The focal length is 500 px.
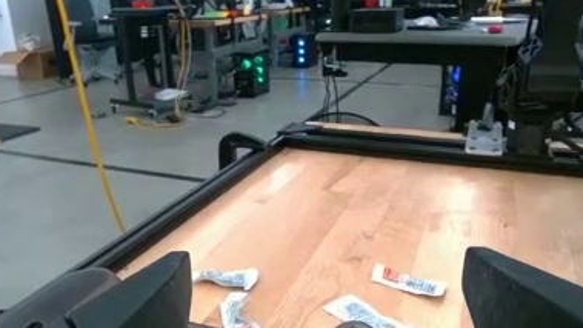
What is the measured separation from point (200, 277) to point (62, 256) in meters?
1.982

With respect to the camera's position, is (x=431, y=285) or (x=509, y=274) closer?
(x=509, y=274)

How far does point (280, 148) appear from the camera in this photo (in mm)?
797

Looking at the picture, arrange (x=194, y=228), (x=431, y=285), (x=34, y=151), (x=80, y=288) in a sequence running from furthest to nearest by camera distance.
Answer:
(x=34, y=151), (x=194, y=228), (x=431, y=285), (x=80, y=288)

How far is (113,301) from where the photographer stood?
0.079 meters

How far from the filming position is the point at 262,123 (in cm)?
414.9

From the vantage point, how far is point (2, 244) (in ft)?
7.443

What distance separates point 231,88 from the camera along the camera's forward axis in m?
5.040

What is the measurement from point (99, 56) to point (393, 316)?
17.642 ft

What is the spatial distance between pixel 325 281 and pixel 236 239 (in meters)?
0.118

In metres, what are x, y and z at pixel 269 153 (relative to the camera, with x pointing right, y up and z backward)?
(-0.034, 0.016, -0.765)

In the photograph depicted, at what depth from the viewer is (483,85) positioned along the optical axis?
1.100 m

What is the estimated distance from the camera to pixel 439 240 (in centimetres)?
50.8

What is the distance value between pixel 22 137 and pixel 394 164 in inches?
154.66

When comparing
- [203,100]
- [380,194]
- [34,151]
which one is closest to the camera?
[380,194]

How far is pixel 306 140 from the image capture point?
0.809m

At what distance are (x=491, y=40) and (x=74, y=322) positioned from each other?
1.116m

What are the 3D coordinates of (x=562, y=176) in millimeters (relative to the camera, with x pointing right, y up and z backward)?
(362, -17, -674)

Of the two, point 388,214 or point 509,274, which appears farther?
point 388,214

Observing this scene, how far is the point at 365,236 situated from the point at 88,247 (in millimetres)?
2028

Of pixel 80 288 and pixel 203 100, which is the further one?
pixel 203 100

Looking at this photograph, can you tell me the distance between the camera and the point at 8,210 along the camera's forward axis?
2.625 metres

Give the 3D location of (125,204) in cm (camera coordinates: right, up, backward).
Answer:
(-91.6, -22.0, -270.9)
